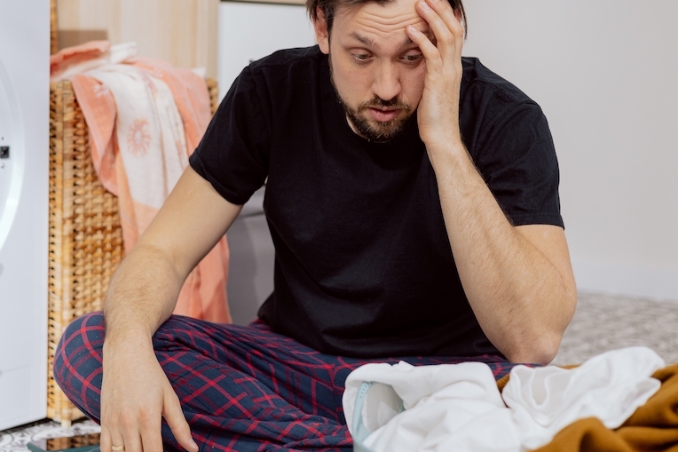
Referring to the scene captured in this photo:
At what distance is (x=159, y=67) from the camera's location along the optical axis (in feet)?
6.79

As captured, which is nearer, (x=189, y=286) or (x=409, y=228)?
(x=409, y=228)

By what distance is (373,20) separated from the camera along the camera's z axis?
4.25 ft

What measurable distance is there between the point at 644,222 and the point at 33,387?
229 centimetres

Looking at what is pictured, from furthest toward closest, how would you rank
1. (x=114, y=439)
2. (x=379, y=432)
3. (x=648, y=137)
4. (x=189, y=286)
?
(x=648, y=137)
(x=189, y=286)
(x=114, y=439)
(x=379, y=432)

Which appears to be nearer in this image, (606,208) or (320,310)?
(320,310)

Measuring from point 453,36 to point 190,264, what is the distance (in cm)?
53

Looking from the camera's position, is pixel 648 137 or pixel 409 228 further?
pixel 648 137

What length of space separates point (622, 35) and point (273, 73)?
2157 millimetres

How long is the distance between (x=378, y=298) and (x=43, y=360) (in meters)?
0.75

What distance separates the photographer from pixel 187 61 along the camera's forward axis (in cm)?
260

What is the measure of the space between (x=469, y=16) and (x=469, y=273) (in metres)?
2.66

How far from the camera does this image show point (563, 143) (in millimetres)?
3544

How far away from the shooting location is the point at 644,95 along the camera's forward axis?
3.33m

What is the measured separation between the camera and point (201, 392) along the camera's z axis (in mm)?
1373

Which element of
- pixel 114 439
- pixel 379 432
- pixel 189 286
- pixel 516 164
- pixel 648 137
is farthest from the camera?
pixel 648 137

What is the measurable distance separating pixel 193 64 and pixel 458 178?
1.51 metres

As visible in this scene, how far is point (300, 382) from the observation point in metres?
1.46

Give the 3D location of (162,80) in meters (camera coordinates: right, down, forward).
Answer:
(-0.37, -0.31, 1.99)

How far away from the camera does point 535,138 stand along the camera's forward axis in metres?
1.37

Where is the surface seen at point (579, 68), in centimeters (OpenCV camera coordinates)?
(86, -56, 347)

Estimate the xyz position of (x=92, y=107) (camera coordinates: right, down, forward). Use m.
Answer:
(-0.47, -0.23, 1.82)

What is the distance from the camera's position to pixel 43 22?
176 centimetres
